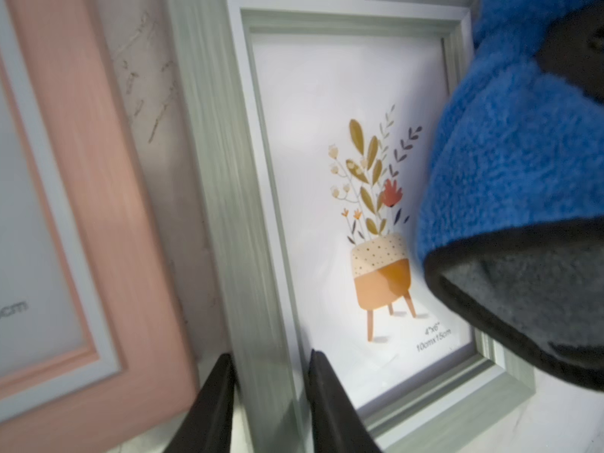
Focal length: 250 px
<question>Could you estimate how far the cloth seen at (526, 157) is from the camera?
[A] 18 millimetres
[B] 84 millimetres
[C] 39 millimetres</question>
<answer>[B]</answer>
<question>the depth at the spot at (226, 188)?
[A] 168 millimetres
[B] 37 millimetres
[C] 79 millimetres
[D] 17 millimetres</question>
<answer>[C]</answer>
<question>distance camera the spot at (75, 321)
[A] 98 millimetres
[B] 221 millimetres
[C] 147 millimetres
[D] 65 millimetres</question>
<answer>[D]</answer>
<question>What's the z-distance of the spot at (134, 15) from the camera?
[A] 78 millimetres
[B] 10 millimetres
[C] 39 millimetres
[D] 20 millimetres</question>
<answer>[A]</answer>
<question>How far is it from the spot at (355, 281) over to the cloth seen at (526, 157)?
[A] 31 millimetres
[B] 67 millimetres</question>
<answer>[B]</answer>
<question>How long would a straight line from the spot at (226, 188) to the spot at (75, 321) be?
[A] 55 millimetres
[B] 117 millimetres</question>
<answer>[A]</answer>
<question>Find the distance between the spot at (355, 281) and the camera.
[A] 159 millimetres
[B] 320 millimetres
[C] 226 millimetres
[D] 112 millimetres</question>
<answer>[D]</answer>
